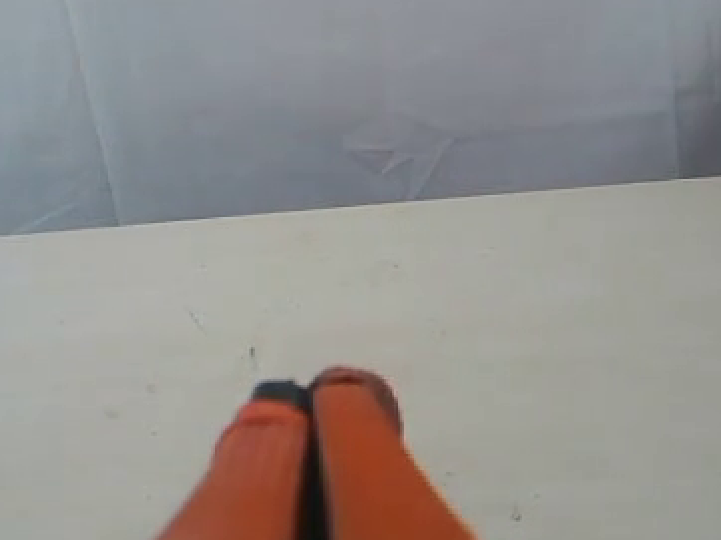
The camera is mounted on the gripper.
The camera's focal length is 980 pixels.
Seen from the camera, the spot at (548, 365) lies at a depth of 52.1 cm.
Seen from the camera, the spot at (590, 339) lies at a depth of 54.0 cm.
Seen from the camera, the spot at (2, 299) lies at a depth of 62.5 cm.
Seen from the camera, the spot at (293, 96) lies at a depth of 78.2 cm.
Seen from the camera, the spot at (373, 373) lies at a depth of 50.6 cm.
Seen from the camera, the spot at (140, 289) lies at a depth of 62.2 cm.
